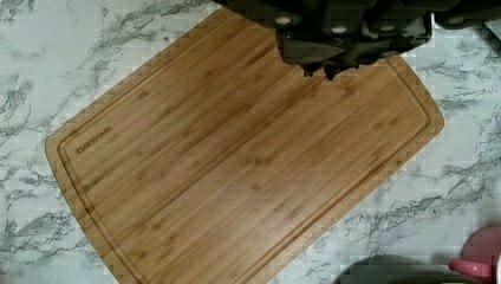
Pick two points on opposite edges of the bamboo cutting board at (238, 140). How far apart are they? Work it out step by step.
Real size ≈ 29.3 cm
Endpoints: (169, 48), (314, 241)
Apparent size = √((314 - 169)² + (241 - 48)²) = 241 px
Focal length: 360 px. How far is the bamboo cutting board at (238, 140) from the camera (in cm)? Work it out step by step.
Distance from the camera = focal length · real size / apparent size = 360 · 29.3 / 241 = 43.8 cm
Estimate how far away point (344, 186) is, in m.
0.422
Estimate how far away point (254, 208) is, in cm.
41.9
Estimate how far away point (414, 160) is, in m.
0.437
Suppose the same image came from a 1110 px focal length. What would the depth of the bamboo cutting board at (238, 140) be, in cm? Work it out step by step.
Distance from the camera = focal length · real size / apparent size = 1110 · 29.3 / 241 = 135.0 cm
